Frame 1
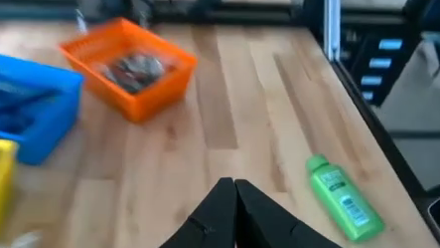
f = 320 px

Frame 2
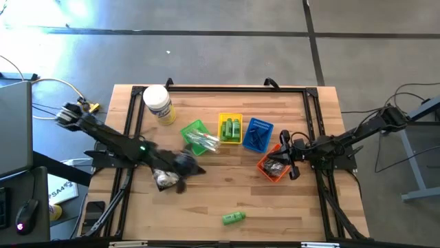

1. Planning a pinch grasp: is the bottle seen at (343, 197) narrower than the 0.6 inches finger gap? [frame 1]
No
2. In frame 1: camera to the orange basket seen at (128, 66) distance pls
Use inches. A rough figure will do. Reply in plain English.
Roughly 17 inches from the viewpoint.
